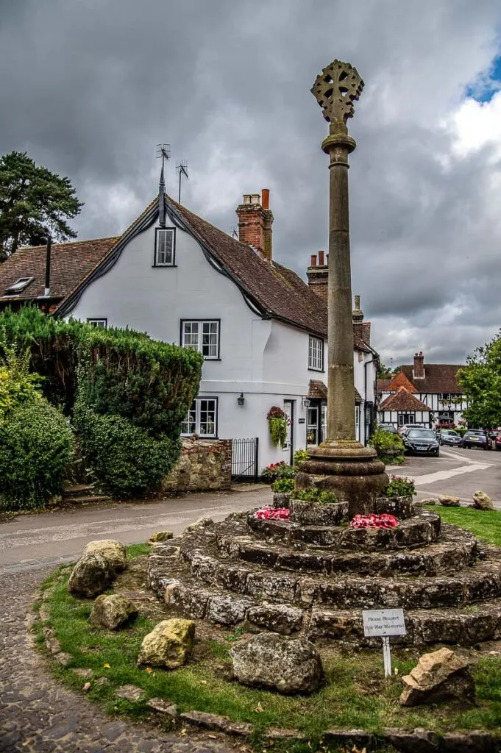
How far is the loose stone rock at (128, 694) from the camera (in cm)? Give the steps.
Endpoints: (117, 688), (143, 699)
Real size ≈ 21.9 cm
Size in pixels = √((143 − 117)² + (699 − 688)²) = 28 px
Focal length ≈ 570 px
Depth = focal length × real size ÷ size in pixels = 570 × 21.9 ÷ 28 = 445.8 cm
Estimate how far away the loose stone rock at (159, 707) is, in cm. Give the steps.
Endpoints: (146, 702), (178, 712)
Real size ≈ 24.5 cm
Size in pixels = √((178 − 146)² + (712 − 702)²) = 34 px
Depth = focal length × real size ÷ size in pixels = 570 × 24.5 ÷ 34 = 410.7 cm
